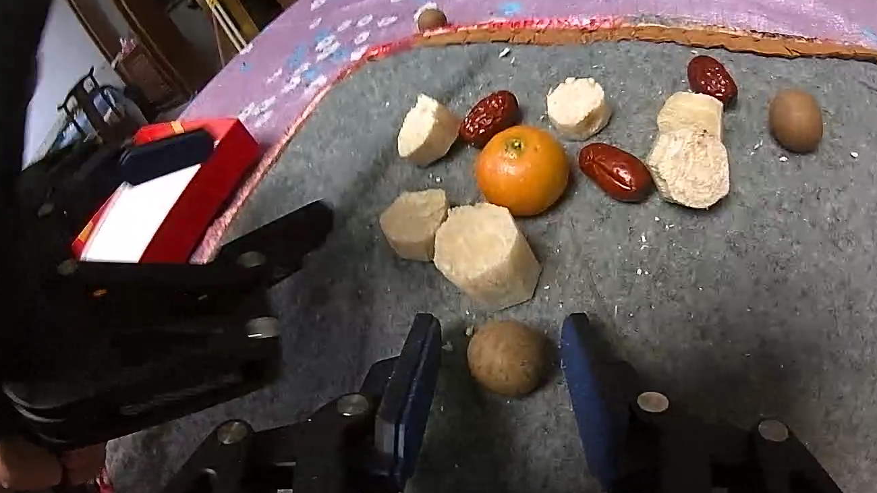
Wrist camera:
In relation to the orange seen at (x=522, y=170), is the red box seen at (x=164, y=194) right or left in the image? left
Is the brown round fruit seen at (x=507, y=357) narrow enough for fingers limited to a 1 cm opening? Yes or no? no
With respect to the camera, is the brown round fruit seen at (x=507, y=357) moved farther or closer when it's brought to the red box seen at (x=164, y=194)? farther
From the camera's viewpoint, does the red box seen at (x=164, y=194) sit closer or farther than the orange seen at (x=522, y=170)? farther
Taking the red box seen at (x=164, y=194) as the fixed target, in which direction, right or left, must the brown round fruit seen at (x=507, y=357) travel within the frame? left
Down or up in the picture: which way must the red box seen at (x=164, y=194) go to end up at the brown round fruit seen at (x=507, y=357)? down
The orange seen at (x=522, y=170) won't move. To reach it, does the brown round fruit seen at (x=507, y=357) go up or down in the image? up
